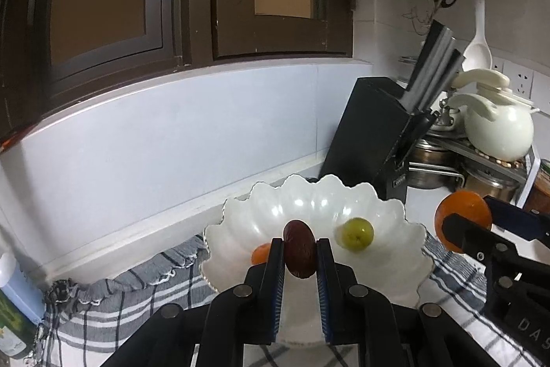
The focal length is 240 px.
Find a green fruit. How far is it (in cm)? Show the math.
Position in the image: (357, 234)
Opposite edges: (340, 246), (371, 223)
Apparent size = √((371 − 340)² + (246 − 223)²) = 39 px
Physical size ≈ 5.3 cm
Distance = focal length × physical size ÷ apparent size = 240 × 5.3 ÷ 39 = 32.6 cm
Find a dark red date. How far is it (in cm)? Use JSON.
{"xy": [299, 249], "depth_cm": 11.6}
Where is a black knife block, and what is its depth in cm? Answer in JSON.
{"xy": [377, 145], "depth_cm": 35.4}
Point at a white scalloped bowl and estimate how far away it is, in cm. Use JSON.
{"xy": [392, 270], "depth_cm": 29.1}
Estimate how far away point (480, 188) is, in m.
0.393
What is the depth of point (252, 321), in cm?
6.9
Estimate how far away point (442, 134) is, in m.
0.423
